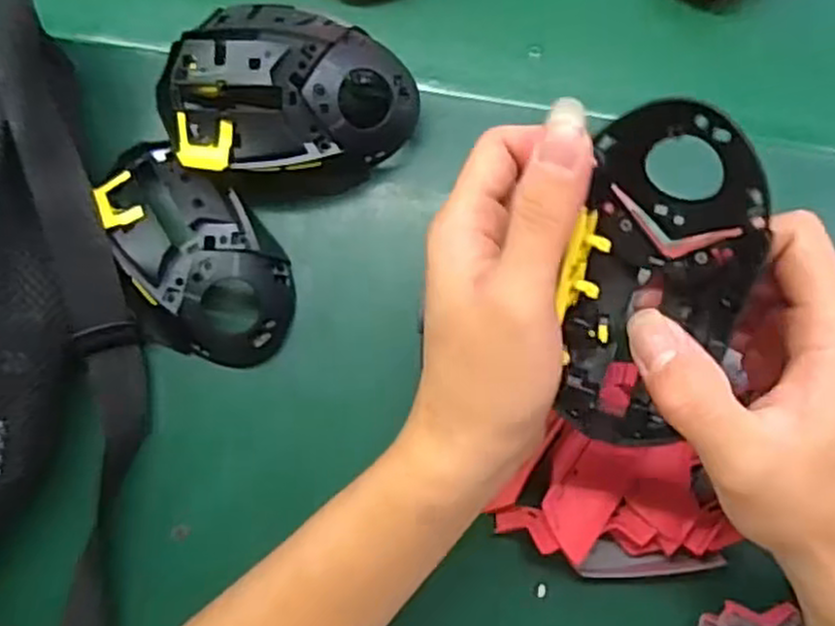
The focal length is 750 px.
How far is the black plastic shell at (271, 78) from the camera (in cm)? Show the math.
Edge pixels: (156, 91), (419, 91)
Actual span ≈ 12.6 cm
Apparent span = 419 - 156 = 263 px
Distance from the camera = focal length · actual span / apparent span = 750 · 12.6 / 263 = 35.9 cm
